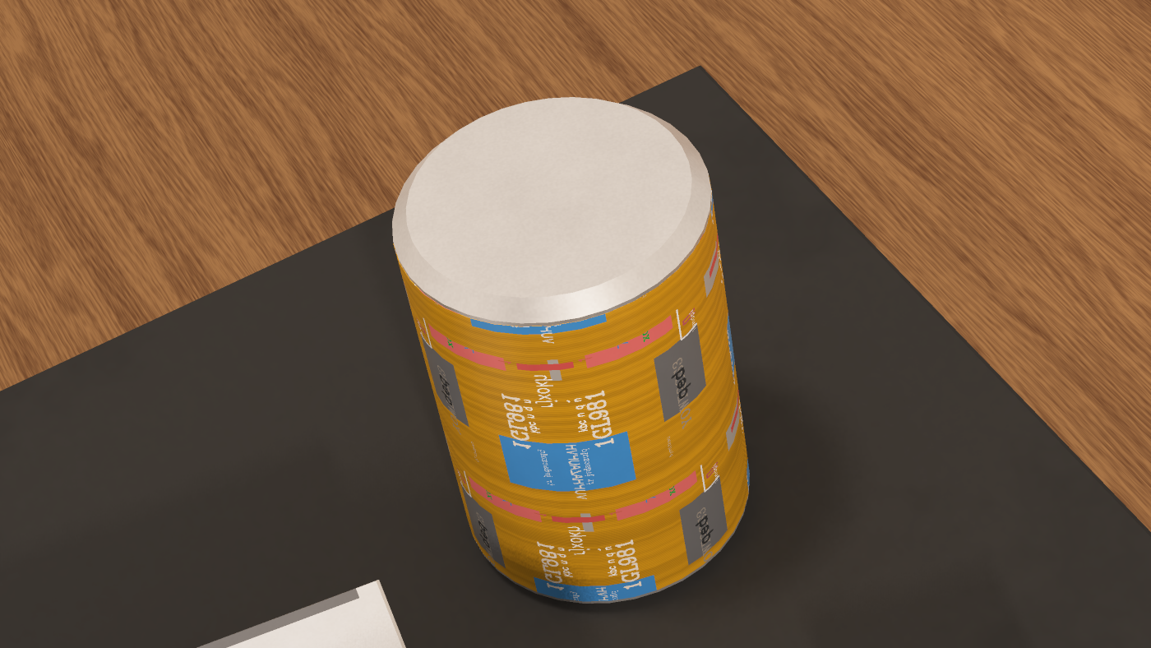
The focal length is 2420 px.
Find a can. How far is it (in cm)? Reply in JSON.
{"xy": [578, 344], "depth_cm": 53.5}
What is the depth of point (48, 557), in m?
0.643
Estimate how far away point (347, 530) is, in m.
0.635
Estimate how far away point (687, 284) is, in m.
0.542
